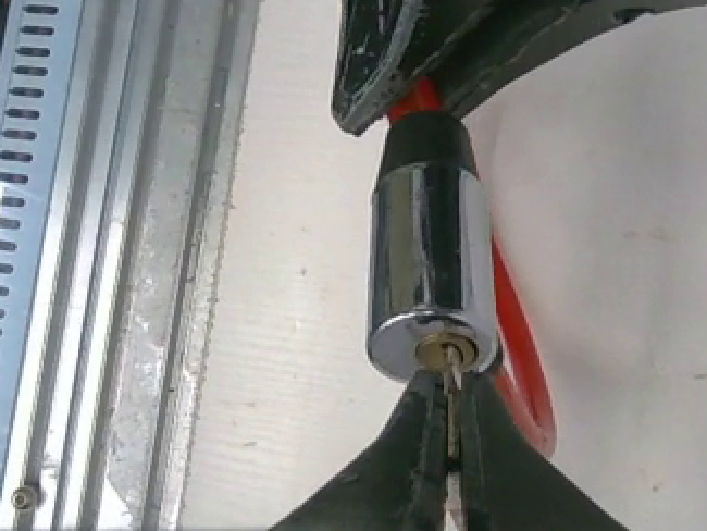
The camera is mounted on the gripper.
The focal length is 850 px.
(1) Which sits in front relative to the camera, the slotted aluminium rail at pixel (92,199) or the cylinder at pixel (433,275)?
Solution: the cylinder
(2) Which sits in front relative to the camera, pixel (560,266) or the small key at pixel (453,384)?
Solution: the small key at pixel (453,384)
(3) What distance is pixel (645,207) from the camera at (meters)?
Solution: ~0.377 meters
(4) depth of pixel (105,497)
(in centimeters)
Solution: ~41.3 centimeters
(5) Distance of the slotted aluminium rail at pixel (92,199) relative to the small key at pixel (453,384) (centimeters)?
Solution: ~33.1 centimeters
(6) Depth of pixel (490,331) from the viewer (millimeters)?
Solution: ~152 millimeters
